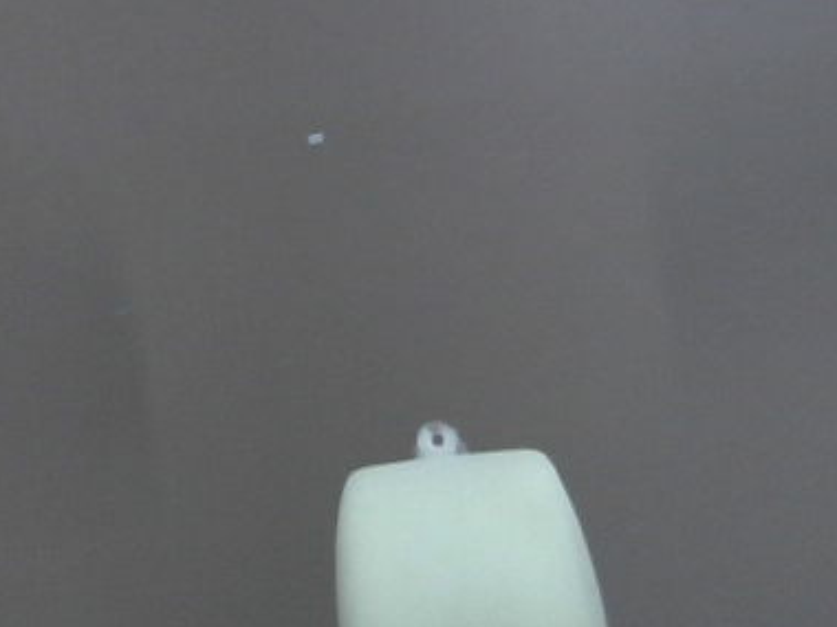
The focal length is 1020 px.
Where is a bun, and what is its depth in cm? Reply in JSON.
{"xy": [476, 608], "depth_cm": 12.2}
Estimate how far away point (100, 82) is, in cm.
29.3
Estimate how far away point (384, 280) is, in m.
0.289
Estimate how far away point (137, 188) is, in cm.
28.8
